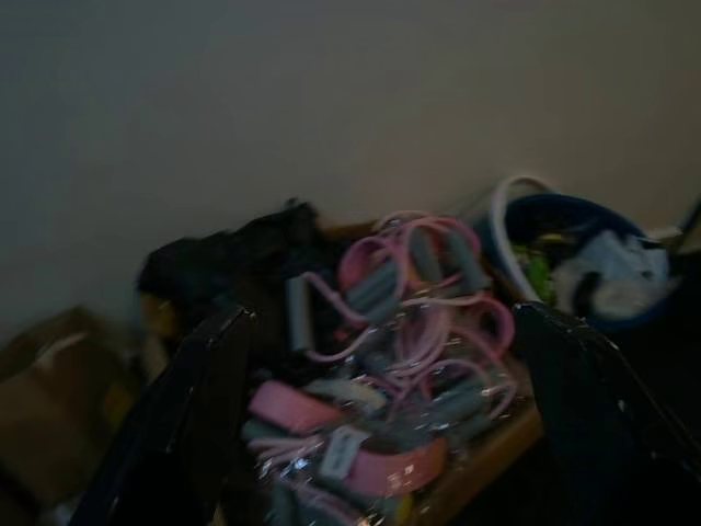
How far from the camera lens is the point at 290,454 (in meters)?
0.487

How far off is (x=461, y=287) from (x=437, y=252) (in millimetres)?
68

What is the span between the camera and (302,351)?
59.1cm

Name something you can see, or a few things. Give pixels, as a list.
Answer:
- pink cords [405, 275]

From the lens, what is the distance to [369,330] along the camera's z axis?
0.590 meters

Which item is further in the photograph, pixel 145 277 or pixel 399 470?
pixel 145 277

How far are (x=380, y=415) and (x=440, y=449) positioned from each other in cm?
8.0

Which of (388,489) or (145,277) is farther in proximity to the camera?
(145,277)

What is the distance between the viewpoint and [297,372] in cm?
59.0

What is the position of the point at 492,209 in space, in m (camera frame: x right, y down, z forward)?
(0.227, -0.086, 0.743)

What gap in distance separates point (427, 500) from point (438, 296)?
260 millimetres

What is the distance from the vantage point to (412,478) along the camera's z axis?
1.526ft

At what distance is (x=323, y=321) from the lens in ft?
2.017

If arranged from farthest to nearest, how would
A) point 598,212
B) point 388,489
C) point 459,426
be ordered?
point 598,212 > point 459,426 > point 388,489

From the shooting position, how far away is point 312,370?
59.5 centimetres

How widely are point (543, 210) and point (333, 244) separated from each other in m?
0.438

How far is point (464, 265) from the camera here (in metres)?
0.655

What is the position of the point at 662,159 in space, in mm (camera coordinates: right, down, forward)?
(630, -211, 913)
